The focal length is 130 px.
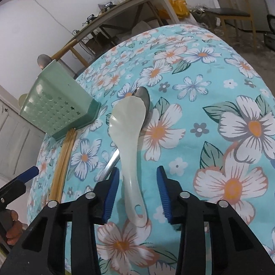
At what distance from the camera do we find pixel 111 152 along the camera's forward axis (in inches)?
6.71

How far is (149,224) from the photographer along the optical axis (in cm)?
9.7

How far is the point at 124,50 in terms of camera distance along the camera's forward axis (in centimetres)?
35.3

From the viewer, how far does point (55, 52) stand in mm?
1411

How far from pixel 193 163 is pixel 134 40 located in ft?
1.360

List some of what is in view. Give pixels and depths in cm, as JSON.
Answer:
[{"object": "metal spoon", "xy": [143, 95], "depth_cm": 16.6}, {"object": "white ceramic spoon", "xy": [129, 135], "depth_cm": 15.9}]

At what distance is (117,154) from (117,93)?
12.7cm

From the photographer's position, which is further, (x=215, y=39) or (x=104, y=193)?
(x=215, y=39)

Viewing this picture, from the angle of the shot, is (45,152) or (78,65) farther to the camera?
(78,65)

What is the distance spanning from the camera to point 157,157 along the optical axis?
13.0 cm

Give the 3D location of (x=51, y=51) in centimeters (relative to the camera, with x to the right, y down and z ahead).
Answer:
(-133.1, -132.9, 133.3)

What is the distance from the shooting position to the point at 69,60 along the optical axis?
5.040ft

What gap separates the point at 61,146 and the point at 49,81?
0.513 feet

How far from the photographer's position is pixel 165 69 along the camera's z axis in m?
0.186

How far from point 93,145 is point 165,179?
14.1cm

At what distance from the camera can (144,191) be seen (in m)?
0.118

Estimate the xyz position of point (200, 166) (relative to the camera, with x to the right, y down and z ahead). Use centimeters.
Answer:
(5.5, 2.5, 10.1)

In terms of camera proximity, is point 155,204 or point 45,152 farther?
point 45,152
